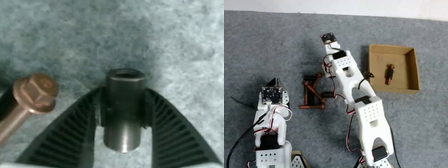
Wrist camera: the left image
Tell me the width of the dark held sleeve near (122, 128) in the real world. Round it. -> 2 centimetres
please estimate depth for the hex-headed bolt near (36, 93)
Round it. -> 10 centimetres
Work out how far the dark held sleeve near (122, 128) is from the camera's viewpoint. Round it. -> 11 centimetres
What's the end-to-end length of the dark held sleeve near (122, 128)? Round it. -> 4 centimetres
